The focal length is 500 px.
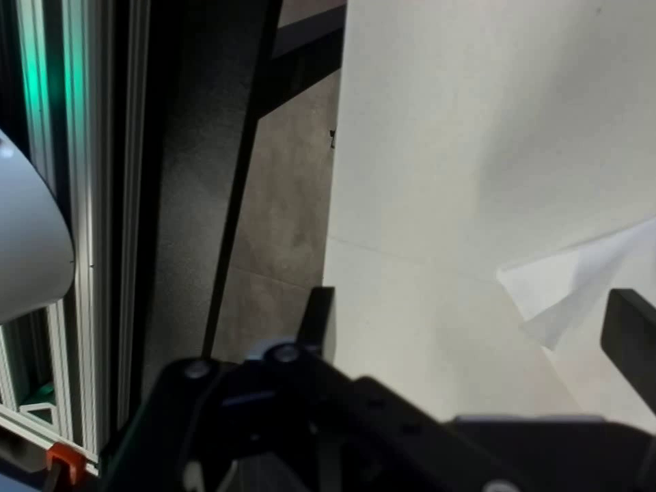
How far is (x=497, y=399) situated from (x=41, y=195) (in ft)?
0.840

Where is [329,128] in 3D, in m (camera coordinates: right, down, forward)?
(0.004, -0.284, 1.219)

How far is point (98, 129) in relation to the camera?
0.815 ft

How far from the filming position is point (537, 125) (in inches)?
6.66

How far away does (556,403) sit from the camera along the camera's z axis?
22.8 cm

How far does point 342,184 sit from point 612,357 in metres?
0.120

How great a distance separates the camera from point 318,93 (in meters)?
1.183

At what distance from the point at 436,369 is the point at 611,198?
11.8 centimetres

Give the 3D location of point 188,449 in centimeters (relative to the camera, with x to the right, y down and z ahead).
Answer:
(-2.3, 3.4, 8.7)

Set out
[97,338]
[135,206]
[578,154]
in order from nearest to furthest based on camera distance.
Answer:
1. [578,154]
2. [135,206]
3. [97,338]

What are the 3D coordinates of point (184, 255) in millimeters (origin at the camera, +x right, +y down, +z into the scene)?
(-90, 6, 326)

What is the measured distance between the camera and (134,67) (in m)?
0.250

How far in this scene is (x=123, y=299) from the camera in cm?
35.0

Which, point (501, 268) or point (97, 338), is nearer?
point (501, 268)

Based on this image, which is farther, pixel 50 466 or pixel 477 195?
pixel 50 466

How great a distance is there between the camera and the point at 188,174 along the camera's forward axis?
0.289m

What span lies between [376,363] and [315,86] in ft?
3.334

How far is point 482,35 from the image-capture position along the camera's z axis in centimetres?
16.2

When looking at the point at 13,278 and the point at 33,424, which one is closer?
the point at 13,278

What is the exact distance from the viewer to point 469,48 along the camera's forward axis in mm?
165

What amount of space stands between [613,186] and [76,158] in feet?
0.795

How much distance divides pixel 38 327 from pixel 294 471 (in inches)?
14.23

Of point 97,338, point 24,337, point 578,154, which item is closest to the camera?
point 578,154
